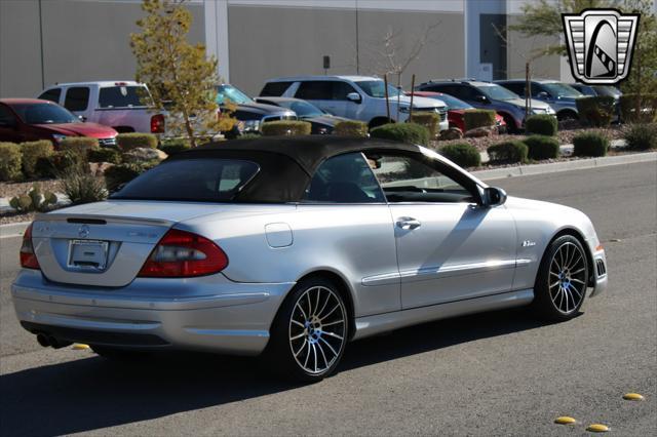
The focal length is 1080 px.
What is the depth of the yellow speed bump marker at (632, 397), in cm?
627.0
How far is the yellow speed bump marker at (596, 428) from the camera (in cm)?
570.7
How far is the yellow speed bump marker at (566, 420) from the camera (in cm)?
584.0
